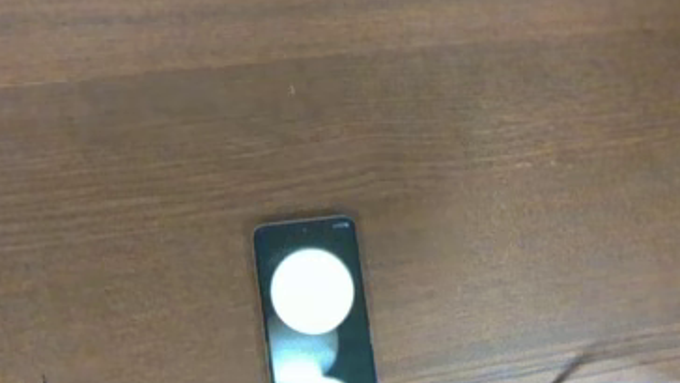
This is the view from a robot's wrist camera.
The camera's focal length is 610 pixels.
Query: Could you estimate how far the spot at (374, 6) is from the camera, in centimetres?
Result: 46.4 cm
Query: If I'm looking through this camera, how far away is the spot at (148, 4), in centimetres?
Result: 42.2 cm
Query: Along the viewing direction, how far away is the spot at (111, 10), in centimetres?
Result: 41.6 cm
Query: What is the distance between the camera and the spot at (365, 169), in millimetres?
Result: 436 mm
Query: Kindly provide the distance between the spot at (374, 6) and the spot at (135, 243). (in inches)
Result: 9.6 in
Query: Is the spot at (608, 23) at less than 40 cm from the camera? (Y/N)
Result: N
